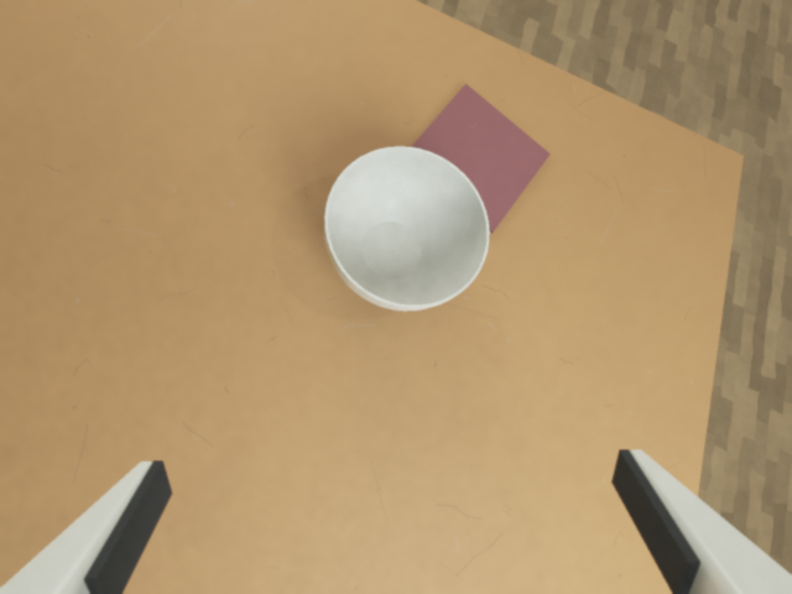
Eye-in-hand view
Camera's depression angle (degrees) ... 73
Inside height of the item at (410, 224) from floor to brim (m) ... 0.044
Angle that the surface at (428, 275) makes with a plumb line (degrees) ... 50
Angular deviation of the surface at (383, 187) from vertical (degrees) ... 37
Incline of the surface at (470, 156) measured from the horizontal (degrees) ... 0
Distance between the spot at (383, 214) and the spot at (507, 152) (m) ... 0.100
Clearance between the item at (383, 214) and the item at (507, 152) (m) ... 0.022
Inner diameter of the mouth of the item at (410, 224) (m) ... 0.084
